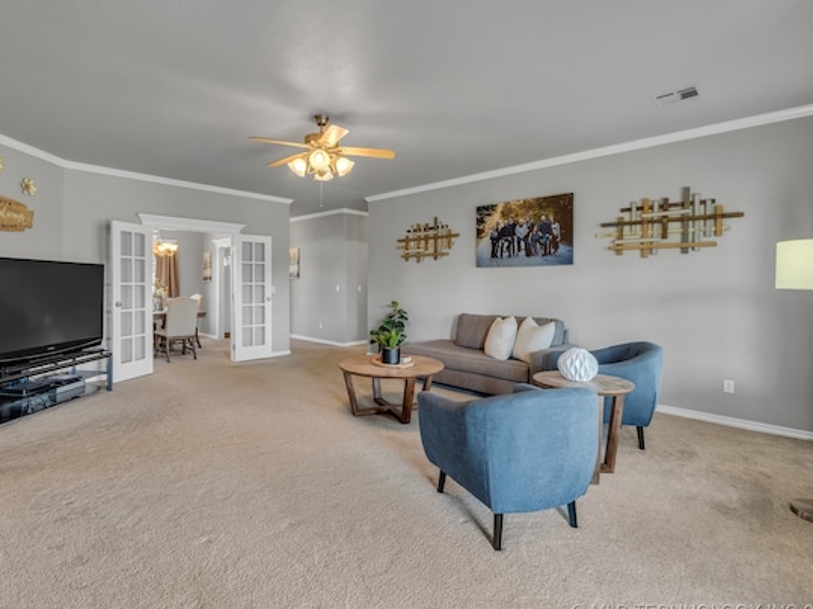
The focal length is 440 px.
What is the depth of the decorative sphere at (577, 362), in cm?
268.7
